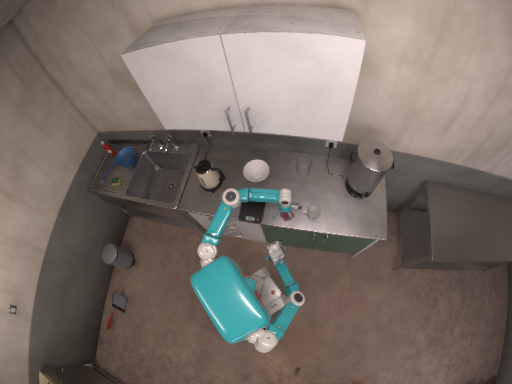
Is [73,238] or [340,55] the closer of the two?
[340,55]

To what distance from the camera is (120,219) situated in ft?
8.35

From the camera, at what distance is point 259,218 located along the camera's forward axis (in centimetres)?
152.8

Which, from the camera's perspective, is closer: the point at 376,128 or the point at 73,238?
the point at 376,128

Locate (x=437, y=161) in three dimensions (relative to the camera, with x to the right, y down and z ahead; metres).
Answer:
(1.438, -0.242, 1.368)

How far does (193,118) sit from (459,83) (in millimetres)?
1497

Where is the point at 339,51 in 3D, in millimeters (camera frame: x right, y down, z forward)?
(282, -475, 623)

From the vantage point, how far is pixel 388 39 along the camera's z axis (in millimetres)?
753

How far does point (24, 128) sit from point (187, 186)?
1.60 metres

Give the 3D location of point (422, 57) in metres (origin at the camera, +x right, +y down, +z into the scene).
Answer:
(0.823, -0.665, 0.756)

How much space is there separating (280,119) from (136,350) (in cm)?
284.4

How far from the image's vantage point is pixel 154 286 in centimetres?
228.7

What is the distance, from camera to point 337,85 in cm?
75.6

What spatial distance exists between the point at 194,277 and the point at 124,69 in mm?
1416

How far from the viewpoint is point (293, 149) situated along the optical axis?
1.73 metres

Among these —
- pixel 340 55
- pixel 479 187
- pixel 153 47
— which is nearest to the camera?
pixel 340 55

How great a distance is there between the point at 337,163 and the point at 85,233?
103.62 inches

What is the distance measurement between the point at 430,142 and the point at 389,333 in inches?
74.85

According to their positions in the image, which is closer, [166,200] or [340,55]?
[340,55]

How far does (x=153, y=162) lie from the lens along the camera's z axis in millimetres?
2158

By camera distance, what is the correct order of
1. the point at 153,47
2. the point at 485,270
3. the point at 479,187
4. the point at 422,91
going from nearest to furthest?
the point at 153,47, the point at 422,91, the point at 479,187, the point at 485,270

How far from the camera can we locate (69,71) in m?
1.21

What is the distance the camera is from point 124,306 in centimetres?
219.2
